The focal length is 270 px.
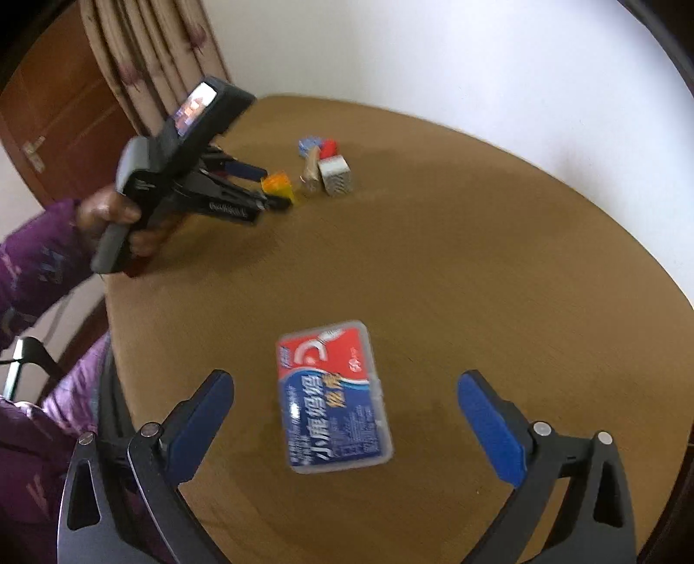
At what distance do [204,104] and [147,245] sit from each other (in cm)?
14.9

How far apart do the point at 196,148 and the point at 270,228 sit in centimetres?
12.7

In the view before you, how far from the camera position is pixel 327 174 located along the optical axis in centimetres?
27.1

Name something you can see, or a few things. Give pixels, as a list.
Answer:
- brown round counter [477, 269]
- red-and-blue label [333, 397]

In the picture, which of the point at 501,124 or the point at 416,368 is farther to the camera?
the point at 501,124

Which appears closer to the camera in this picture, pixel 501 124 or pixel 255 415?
pixel 255 415

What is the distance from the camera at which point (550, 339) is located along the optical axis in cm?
17.4

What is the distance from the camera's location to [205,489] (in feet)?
0.515

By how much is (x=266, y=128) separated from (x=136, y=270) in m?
0.366

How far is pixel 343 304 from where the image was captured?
0.219m

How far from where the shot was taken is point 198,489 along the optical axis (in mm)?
157

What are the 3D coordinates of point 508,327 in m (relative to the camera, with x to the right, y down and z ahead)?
(0.136, 0.027, 0.187)

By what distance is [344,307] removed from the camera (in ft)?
0.714

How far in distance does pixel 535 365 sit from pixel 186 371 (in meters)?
0.301

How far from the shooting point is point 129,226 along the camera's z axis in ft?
0.618

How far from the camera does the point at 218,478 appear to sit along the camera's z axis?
161 mm

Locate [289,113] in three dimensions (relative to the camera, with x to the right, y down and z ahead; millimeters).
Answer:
(-113, -390, 470)

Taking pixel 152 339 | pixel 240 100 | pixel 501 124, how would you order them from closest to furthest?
pixel 240 100, pixel 152 339, pixel 501 124
